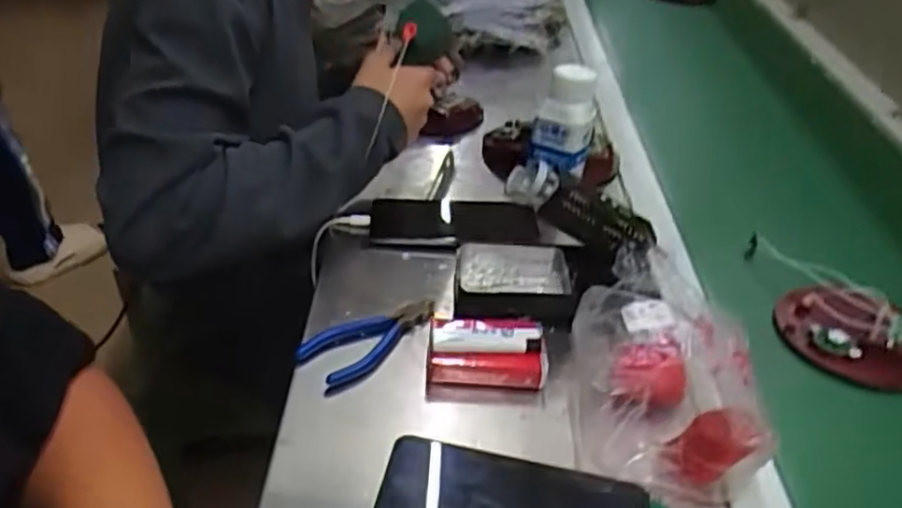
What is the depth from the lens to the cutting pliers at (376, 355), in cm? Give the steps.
Opposite edges: (300, 365), (430, 301)
Actual size across the line of sight ≈ 11.7 cm
Size in pixels = √((430 - 300)² + (365 - 301)²) = 145 px
Focal length ≈ 710 px
Distance from the camera = focal length × actual size / size in pixels = 710 × 11.7 / 145 = 57.3 cm
